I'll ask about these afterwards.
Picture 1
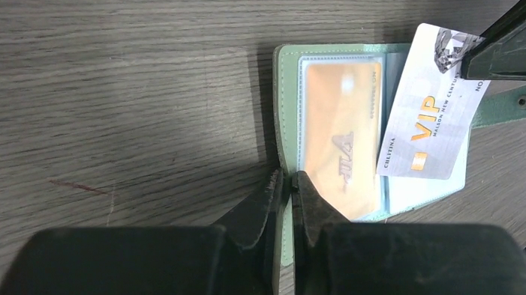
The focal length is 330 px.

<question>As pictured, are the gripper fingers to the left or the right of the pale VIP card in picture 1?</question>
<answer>left</answer>
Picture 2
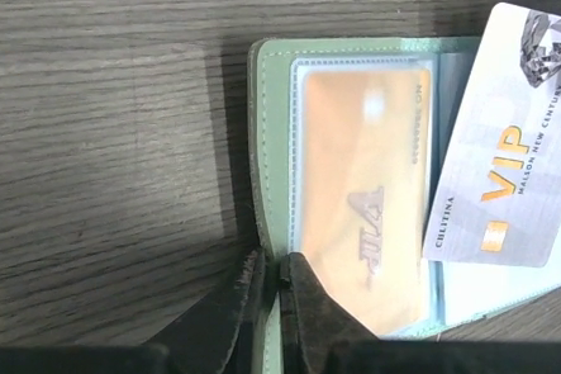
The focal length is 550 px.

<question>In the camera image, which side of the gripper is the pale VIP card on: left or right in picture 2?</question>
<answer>right</answer>
